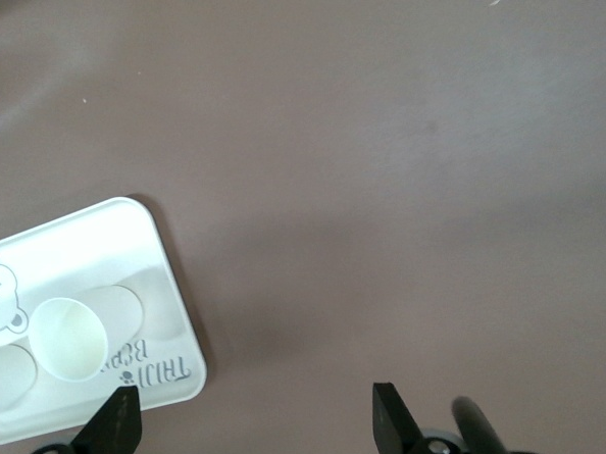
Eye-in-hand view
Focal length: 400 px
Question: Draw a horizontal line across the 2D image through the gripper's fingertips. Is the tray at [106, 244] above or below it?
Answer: above

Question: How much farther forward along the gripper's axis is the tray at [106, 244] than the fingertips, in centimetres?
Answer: 25.2 cm

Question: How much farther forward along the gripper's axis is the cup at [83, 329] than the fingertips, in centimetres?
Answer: 22.2 cm

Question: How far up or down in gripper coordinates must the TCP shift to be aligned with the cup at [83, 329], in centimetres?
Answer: down by 4.8 cm

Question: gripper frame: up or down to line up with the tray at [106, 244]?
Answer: up

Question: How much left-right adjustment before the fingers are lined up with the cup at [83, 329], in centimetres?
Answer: left by 18.4 cm

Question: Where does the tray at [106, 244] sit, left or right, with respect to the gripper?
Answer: left

